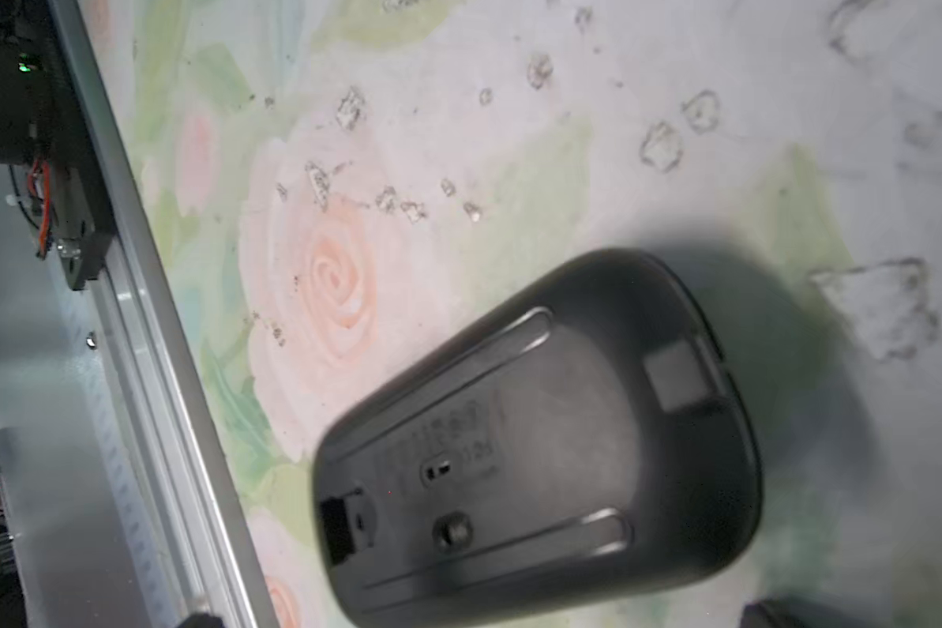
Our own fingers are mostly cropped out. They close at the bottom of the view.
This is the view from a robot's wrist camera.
Hey, is the black mouse @ (x=542, y=448) within 10 mm of your fingertips right now? Answer yes or no.
No
